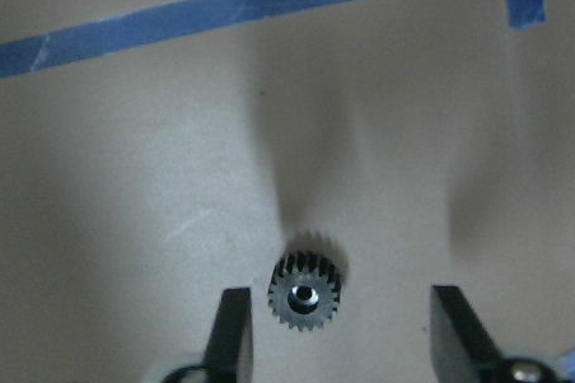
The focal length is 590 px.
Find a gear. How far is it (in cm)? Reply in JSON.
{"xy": [307, 284], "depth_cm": 17.8}
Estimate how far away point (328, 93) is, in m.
0.172
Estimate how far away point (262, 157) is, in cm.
17.8
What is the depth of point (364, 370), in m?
0.191
